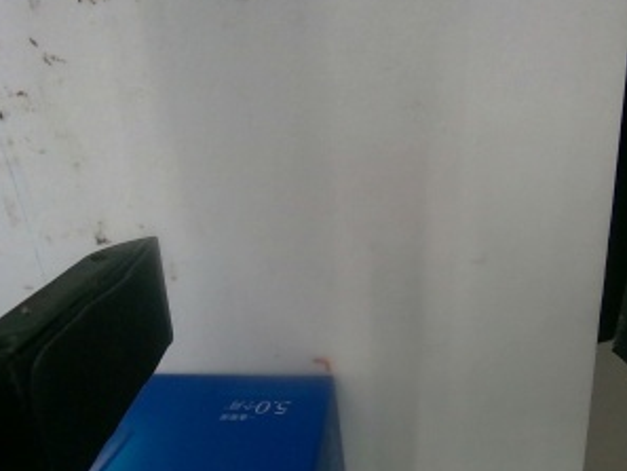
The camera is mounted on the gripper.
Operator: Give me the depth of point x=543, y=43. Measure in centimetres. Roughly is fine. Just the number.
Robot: 19
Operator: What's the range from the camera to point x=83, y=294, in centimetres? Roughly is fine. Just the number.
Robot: 7
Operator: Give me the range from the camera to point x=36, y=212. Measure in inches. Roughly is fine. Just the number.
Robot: 10
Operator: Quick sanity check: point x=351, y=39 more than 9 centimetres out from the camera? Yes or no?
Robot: yes
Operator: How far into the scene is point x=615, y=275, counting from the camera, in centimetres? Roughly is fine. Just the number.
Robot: 31
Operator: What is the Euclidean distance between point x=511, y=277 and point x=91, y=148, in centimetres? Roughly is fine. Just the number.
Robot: 22
